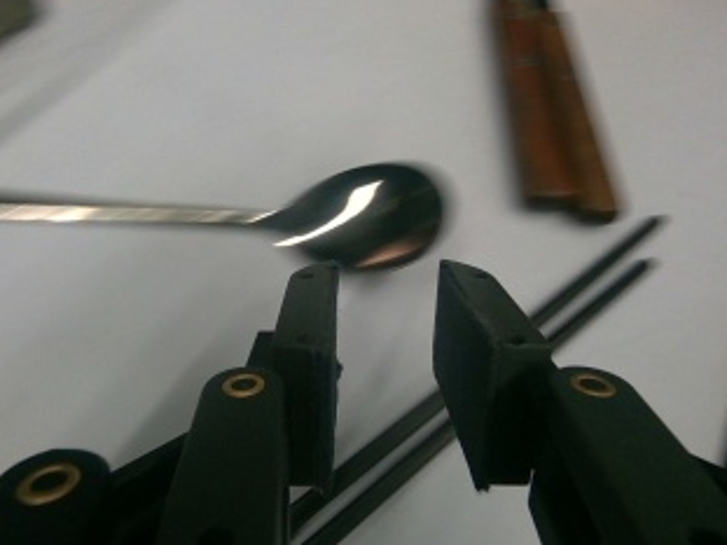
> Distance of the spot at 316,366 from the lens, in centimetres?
The spot at 316,366 sits about 7.2 centimetres away.
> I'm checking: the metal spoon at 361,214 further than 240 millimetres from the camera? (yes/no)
no
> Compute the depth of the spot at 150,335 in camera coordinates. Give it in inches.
It's roughly 5.3 inches from the lens.
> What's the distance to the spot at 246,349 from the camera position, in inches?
Looks like 5.4 inches.
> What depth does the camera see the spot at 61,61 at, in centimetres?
I'd say 17.1 centimetres.
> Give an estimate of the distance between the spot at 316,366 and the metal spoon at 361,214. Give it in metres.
It comes to 0.083 metres.
